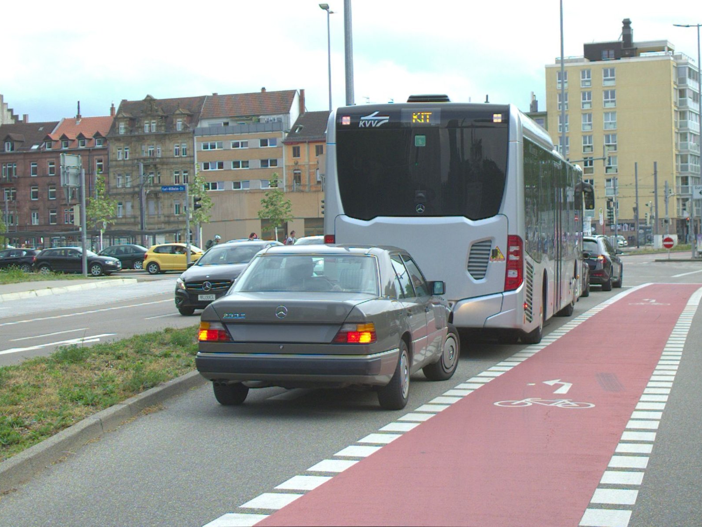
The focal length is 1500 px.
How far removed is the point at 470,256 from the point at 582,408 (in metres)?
5.10

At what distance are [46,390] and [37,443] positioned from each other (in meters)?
3.51

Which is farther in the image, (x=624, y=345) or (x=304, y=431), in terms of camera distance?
(x=624, y=345)

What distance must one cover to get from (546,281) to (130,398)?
8.19 meters

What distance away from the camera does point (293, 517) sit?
26.6 feet

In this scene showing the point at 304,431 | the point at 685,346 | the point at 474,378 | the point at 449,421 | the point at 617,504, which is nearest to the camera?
the point at 617,504

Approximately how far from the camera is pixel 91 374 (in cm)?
1591

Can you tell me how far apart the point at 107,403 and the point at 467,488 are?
4.49 metres

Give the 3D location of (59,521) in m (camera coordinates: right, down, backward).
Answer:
(-1.56, 1.37, -8.03)

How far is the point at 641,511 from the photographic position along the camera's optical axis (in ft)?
27.6

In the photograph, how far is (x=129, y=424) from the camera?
39.0ft

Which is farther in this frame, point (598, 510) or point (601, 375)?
point (601, 375)

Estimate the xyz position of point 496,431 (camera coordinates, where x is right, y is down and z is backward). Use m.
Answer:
(1.15, 1.32, -11.88)

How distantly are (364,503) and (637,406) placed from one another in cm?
565

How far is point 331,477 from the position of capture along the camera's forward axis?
9575mm

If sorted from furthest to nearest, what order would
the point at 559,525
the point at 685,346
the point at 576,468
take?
the point at 685,346
the point at 576,468
the point at 559,525

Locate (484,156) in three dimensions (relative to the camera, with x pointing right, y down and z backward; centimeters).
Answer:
(163, -130, -1837)

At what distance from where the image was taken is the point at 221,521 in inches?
316

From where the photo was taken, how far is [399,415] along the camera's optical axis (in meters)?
12.9

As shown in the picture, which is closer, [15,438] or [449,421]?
[15,438]

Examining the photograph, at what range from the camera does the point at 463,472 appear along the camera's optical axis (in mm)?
9778

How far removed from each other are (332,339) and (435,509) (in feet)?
12.8

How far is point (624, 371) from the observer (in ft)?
56.8
